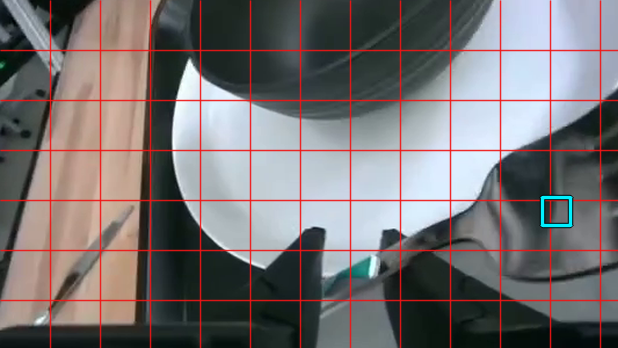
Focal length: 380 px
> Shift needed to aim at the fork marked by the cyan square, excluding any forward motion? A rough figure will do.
Right 2 inches, then up 1 inch.
